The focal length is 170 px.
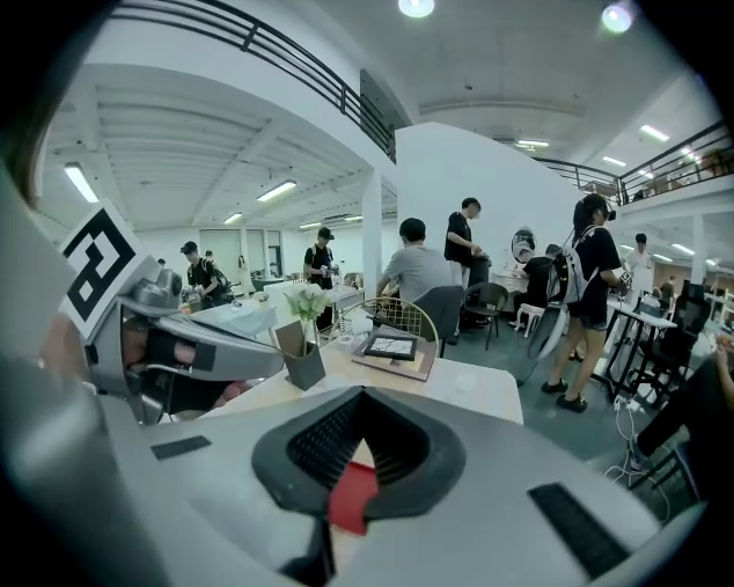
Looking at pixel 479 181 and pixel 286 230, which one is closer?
pixel 479 181

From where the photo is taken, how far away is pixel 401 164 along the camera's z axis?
2.86 metres

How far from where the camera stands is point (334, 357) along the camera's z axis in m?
0.55

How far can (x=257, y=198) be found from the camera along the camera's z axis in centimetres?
278.3

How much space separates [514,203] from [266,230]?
235.19 inches

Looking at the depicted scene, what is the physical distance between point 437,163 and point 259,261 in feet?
17.21

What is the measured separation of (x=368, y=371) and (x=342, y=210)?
4.78m

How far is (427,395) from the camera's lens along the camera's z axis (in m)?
0.37

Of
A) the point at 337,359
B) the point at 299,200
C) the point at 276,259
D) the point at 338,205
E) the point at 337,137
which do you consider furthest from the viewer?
the point at 276,259

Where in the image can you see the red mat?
[351,497]

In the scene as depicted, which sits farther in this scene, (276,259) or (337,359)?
(276,259)

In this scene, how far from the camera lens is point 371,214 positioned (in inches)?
98.73

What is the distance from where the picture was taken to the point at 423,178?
9.004ft

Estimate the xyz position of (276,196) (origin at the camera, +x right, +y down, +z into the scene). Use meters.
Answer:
(-2.040, -2.198, 3.387)

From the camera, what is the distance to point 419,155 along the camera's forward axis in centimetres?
266.0

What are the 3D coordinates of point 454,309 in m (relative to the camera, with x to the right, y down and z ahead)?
(0.552, 0.101, 1.032)

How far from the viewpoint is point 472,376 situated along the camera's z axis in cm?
40.7

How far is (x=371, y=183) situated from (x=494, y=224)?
6.933 ft
